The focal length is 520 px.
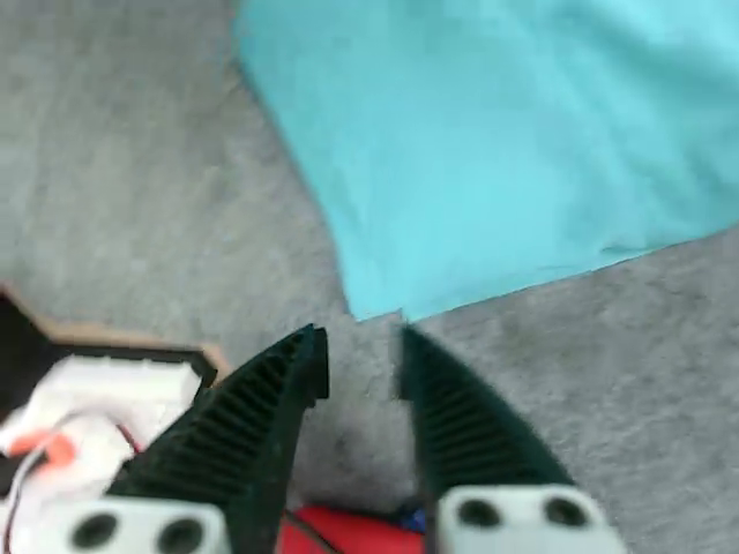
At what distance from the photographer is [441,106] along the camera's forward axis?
157mm

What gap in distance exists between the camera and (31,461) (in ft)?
0.676

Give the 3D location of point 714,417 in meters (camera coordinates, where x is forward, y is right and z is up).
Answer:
(0.208, 0.139, -0.058)

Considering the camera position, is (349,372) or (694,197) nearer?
(694,197)

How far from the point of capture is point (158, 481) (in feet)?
0.270

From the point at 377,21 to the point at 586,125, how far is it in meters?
0.069

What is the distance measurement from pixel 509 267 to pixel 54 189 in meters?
0.156

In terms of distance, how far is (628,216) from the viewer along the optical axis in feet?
0.560

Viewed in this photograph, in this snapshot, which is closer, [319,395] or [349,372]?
[319,395]

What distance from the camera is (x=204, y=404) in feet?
0.328

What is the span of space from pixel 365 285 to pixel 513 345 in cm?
6.1

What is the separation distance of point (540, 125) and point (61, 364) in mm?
192

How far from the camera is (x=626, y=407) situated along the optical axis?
209mm

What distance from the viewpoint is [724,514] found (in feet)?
0.775

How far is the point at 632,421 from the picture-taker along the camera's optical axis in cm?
21.2

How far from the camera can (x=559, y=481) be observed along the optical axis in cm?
8.2

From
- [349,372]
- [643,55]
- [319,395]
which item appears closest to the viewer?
[319,395]

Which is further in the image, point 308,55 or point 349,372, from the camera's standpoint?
point 349,372

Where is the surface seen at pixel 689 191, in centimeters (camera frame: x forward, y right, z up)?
(16.6, 10.3, 2.5)

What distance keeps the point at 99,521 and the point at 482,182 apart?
0.446ft

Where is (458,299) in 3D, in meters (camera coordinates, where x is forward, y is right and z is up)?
(0.189, 0.034, -0.011)

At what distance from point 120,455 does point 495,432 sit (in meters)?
0.170

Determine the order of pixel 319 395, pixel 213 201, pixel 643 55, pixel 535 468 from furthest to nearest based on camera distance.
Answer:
pixel 213 201 → pixel 643 55 → pixel 319 395 → pixel 535 468
